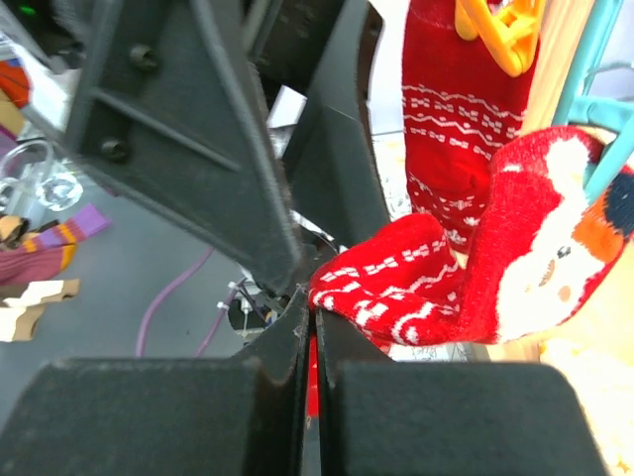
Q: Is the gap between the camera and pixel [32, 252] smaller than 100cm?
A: Yes.
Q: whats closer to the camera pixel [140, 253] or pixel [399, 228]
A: The nearer one is pixel [399, 228].
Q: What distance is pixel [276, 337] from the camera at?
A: I'd estimate 9.3cm.
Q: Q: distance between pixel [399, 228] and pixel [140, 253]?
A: Around 54.5cm, point to point.
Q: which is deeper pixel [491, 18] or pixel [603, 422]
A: The more distant is pixel [603, 422].
